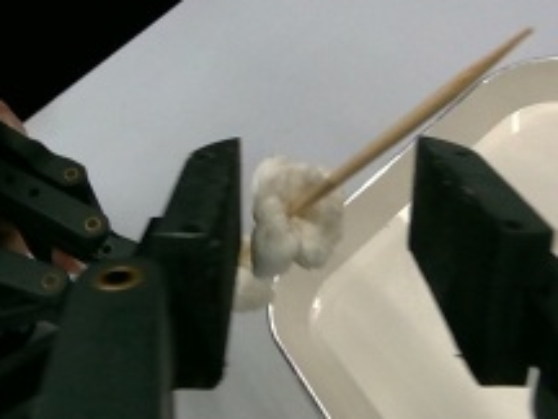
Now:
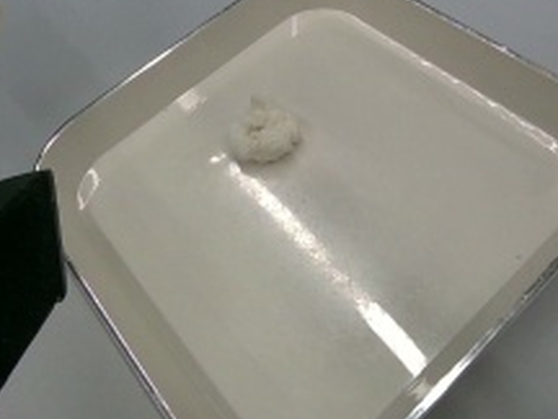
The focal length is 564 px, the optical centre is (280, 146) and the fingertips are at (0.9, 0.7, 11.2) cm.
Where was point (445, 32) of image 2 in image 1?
out of view
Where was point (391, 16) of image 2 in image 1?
out of view
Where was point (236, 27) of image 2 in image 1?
[451, 133]
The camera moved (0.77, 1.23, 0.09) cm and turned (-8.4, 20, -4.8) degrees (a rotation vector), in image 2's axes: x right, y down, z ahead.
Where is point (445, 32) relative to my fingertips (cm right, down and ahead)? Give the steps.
Match in image 1: out of view, so can't triangulate
Depth ≈ 19.8 cm
Right of the camera = (x - centre x) · depth / focal length = (445 - 280) · 19.8 / 564 = 5.8 cm
Down from the camera = (y - centre y) · depth / focal length = (32 - 146) · 19.8 / 564 = -4.0 cm
Offset = (right, down, depth) - fingertips = (5.8, -4.0, 19.8) - (0.9, 0.7, 11.2) = (4.9, -4.7, 8.6) cm
Between the fingers? no
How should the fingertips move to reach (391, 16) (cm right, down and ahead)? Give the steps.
Match in image 1: out of view, so can't triangulate
Depth ≈ 21.5 cm
Right of the camera = (x - centre x) · depth / focal length = (391 - 280) · 21.5 / 564 = 4.2 cm
Down from the camera = (y - centre y) · depth / focal length = (16 - 146) · 21.5 / 564 = -5.0 cm
Offset = (right, down, depth) - fingertips = (4.2, -5.0, 21.5) - (0.9, 0.7, 11.2) = (3.3, -5.7, 10.3) cm
Between the fingers? no
